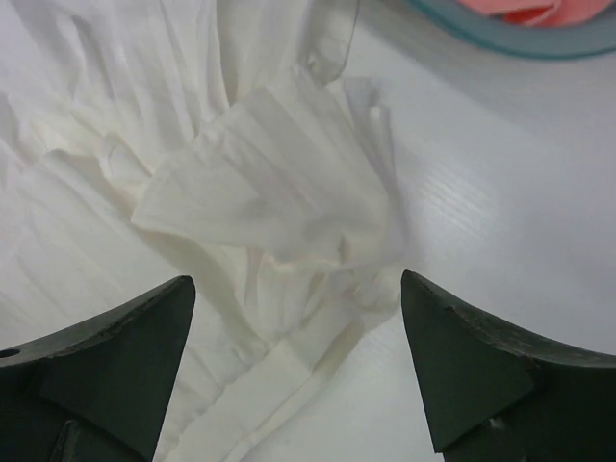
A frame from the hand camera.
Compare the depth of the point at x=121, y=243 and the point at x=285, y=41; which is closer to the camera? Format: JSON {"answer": "point at x=285, y=41"}
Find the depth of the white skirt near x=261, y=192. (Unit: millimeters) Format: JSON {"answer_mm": 275}
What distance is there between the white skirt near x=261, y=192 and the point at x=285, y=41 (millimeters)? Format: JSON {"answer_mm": 104}
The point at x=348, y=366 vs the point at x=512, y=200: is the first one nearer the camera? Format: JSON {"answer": false}
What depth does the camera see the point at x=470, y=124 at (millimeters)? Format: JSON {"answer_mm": 249}
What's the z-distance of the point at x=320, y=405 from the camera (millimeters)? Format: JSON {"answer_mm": 305}
